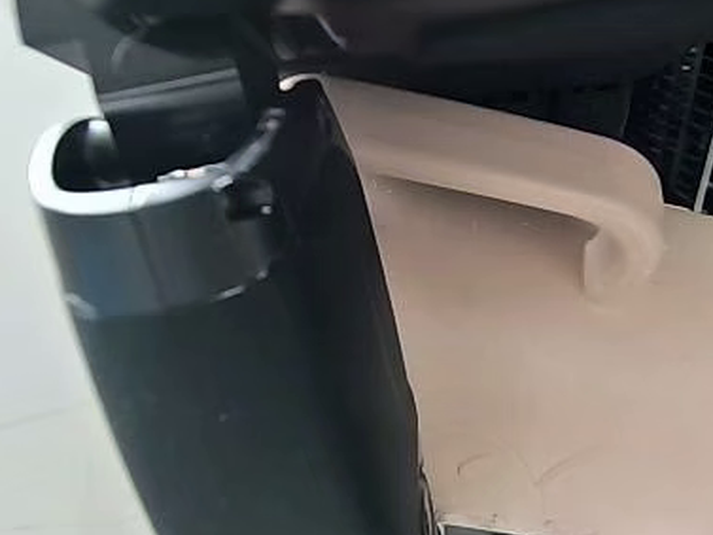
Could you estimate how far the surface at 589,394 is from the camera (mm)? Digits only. 97
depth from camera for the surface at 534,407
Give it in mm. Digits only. 98
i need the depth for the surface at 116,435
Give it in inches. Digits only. 2.6
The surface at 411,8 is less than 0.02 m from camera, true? No.
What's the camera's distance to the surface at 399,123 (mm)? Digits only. 81
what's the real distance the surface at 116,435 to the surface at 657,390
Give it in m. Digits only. 0.085
